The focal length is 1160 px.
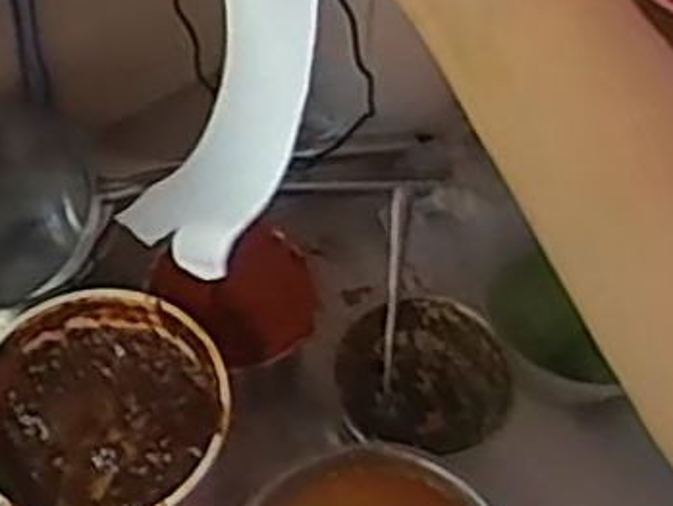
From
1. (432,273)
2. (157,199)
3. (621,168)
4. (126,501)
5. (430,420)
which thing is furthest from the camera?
(432,273)

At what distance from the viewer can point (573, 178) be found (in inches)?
13.91

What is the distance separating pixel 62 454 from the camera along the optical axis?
719 millimetres

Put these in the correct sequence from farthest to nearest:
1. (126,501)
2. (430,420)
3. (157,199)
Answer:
(430,420)
(126,501)
(157,199)

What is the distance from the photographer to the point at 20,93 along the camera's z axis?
894 millimetres

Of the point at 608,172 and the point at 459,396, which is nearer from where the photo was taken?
the point at 608,172

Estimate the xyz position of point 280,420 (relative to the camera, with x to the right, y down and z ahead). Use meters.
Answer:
(-0.046, 0.136, 0.955)

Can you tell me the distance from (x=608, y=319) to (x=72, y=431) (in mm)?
443

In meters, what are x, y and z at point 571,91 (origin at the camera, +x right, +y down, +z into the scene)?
(0.067, -0.046, 0.339)

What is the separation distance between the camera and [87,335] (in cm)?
75.4

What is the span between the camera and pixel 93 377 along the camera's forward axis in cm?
74.4

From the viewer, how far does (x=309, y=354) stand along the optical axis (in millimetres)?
926

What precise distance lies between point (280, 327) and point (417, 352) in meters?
0.105

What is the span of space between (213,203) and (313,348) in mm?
548

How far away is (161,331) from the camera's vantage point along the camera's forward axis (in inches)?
29.62

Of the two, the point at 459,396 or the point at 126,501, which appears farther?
the point at 459,396

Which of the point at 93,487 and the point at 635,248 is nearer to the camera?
the point at 635,248

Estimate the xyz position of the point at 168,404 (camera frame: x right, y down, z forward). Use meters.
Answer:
(-0.107, 0.096, 0.737)

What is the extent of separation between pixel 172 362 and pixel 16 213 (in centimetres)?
17.3

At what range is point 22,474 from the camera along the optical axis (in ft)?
2.317

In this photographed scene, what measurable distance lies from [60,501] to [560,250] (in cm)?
42.9

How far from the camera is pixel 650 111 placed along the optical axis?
1.112 ft

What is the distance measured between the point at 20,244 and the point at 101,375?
133 millimetres
